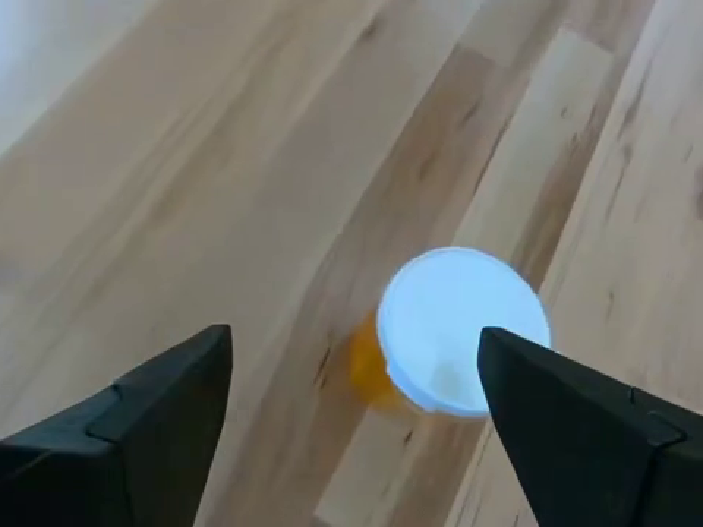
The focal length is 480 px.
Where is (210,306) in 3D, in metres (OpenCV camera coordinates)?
(-0.056, 0.017, 0.183)

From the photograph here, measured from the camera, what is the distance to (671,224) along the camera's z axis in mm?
238

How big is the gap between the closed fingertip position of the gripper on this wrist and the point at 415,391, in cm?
1.9

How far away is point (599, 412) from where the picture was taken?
0.07 meters

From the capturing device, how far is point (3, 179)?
0.597 feet

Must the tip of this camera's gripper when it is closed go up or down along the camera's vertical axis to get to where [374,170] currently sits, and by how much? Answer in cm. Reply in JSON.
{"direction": "up", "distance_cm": 6.2}

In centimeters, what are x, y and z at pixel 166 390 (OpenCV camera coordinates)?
(-2.8, 1.9, 6.9)

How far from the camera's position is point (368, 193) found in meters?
0.21

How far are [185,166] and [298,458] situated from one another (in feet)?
0.42

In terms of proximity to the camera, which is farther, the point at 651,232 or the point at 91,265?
the point at 651,232

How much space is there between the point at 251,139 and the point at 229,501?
0.480 ft

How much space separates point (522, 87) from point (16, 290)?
249 millimetres

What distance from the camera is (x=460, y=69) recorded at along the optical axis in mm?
245

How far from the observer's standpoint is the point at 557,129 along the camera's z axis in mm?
244

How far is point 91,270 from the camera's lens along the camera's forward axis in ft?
0.58

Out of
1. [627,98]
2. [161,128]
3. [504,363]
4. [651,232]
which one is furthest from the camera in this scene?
[627,98]

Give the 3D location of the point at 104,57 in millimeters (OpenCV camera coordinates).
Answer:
(-112, -94, 208)

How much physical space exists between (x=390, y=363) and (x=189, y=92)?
0.526 feet

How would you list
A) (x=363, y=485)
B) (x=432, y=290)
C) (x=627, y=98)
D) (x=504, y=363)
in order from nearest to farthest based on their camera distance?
1. (x=504, y=363)
2. (x=432, y=290)
3. (x=363, y=485)
4. (x=627, y=98)

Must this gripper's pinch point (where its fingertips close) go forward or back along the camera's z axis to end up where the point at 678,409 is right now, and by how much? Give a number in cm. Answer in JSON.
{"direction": "back", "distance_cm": 3.8}

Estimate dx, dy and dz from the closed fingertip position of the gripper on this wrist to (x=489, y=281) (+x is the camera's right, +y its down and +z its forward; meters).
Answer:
(0.034, -0.015, 0.020)

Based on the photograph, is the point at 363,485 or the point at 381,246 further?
the point at 381,246

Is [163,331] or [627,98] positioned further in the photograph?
[627,98]

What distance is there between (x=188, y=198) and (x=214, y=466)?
0.11 meters

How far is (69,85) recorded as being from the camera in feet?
0.66

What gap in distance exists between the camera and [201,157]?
20.2cm

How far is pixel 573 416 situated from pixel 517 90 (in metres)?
0.21
